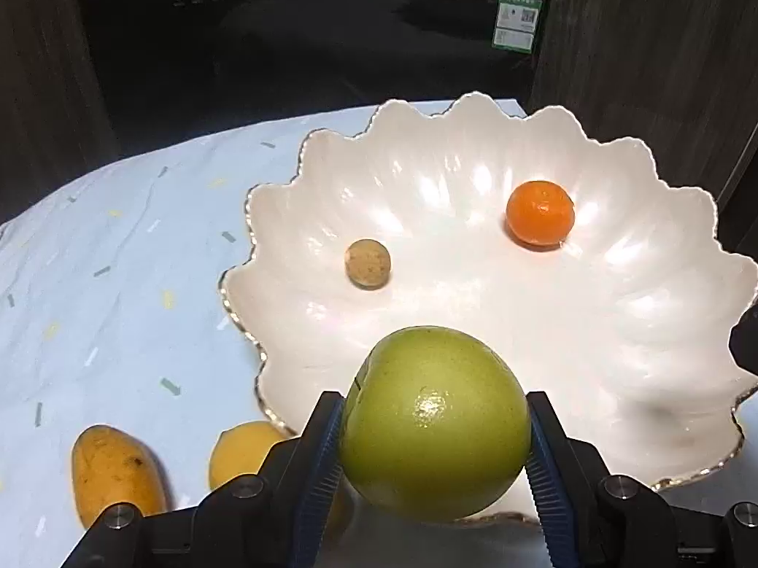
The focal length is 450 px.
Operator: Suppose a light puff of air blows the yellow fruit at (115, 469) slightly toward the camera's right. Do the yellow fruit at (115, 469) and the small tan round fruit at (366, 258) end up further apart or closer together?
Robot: closer together
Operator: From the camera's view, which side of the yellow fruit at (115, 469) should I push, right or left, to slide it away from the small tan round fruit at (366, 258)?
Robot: right
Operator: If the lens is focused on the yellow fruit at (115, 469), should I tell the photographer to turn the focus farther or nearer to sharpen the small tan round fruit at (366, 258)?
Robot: farther
